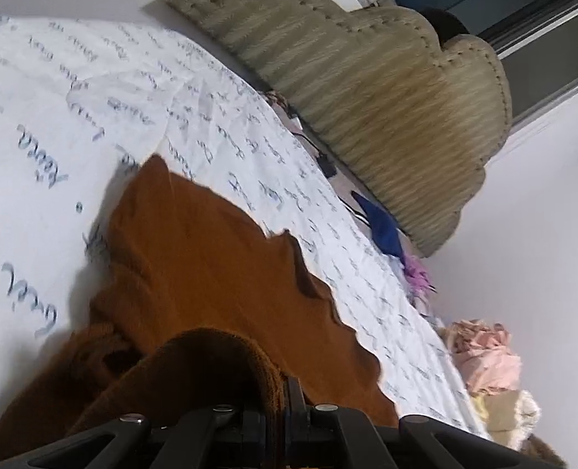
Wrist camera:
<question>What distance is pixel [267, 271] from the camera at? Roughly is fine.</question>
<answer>374 mm</answer>
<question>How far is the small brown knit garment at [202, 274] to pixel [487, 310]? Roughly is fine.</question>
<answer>2324 mm</answer>
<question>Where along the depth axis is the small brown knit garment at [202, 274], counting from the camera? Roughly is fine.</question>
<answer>278 mm</answer>
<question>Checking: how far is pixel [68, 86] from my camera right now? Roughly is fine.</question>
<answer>269 mm</answer>
